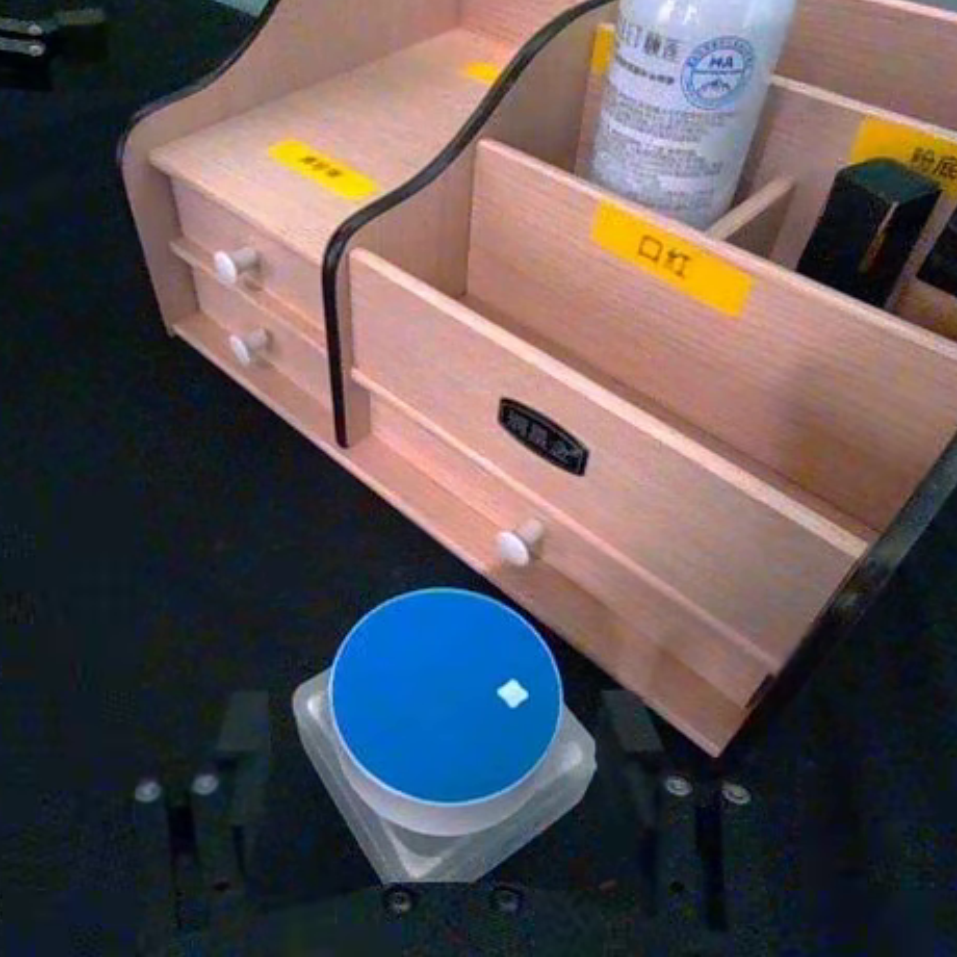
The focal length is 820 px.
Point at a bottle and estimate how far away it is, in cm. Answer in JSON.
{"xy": [704, 21], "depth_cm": 20.2}
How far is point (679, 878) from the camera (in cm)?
11.9
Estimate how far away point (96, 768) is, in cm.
23.4
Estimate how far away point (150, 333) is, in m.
0.363
